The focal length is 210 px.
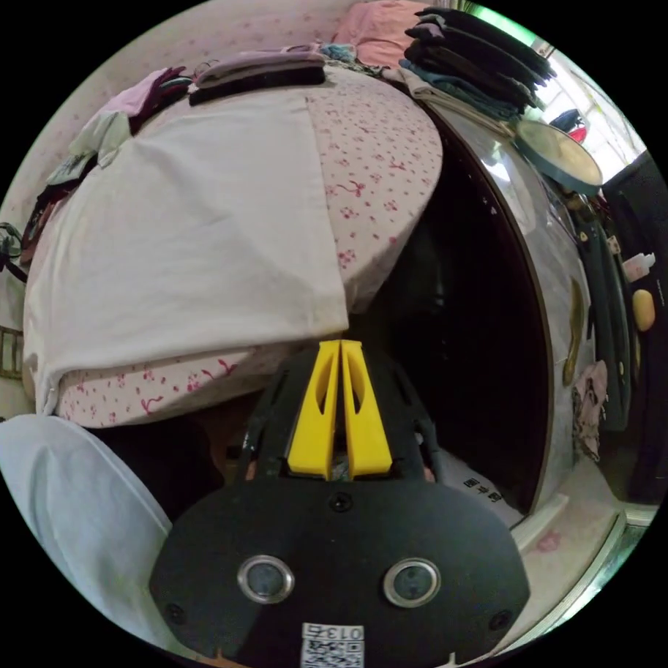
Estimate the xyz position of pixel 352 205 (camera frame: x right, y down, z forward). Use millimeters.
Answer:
(20, -147, 211)

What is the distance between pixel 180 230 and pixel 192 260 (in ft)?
0.176

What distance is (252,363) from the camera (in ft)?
0.606

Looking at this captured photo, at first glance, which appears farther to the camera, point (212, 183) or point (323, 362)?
point (212, 183)

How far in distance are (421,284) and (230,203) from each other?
0.693m

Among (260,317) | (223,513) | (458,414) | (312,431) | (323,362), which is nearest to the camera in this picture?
(223,513)

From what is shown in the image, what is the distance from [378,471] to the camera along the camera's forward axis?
0.056 metres

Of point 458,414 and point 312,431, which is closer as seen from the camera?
point 312,431

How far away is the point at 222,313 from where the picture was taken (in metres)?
0.172

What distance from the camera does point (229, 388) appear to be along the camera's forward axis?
0.197 m

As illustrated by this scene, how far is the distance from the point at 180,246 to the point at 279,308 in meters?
0.145

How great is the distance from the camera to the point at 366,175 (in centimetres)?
22.4

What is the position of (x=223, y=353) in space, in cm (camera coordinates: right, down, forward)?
(-10.1, 1.6, 17.2)

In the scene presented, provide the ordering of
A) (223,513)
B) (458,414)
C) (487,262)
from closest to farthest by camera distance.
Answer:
(223,513), (487,262), (458,414)

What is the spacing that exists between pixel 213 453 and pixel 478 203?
67.7cm

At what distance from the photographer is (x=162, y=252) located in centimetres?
18.0

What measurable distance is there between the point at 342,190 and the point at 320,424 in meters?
0.252

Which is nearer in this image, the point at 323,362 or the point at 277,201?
the point at 323,362

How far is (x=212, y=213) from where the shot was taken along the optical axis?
19.3 centimetres

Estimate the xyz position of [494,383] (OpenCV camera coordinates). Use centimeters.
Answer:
(36.8, 10.9, 37.5)

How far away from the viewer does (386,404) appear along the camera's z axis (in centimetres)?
7.7

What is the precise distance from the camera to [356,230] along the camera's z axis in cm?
20.5

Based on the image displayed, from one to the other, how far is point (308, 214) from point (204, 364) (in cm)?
18.5
